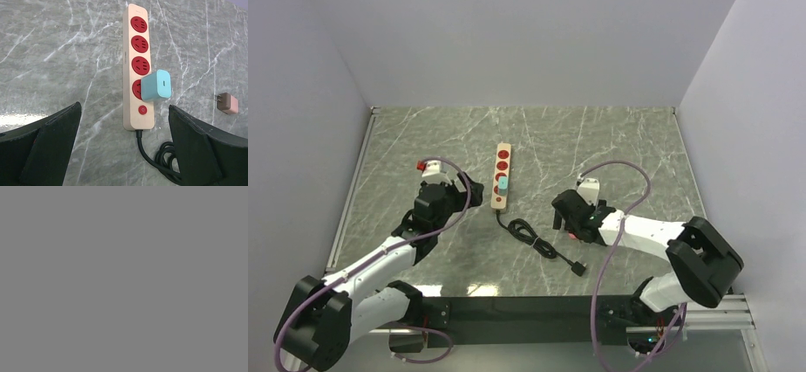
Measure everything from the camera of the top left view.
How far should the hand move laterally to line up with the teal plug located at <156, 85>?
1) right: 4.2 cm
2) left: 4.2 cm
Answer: 1)
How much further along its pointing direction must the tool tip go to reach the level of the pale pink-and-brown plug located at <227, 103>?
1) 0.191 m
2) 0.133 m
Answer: 2)
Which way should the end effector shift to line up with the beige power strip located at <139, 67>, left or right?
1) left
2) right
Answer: 2)
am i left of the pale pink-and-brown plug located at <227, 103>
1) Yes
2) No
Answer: 1)
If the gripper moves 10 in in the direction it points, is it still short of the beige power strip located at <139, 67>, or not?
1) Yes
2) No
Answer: 2)
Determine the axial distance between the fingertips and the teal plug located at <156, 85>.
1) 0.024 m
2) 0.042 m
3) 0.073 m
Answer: 3)
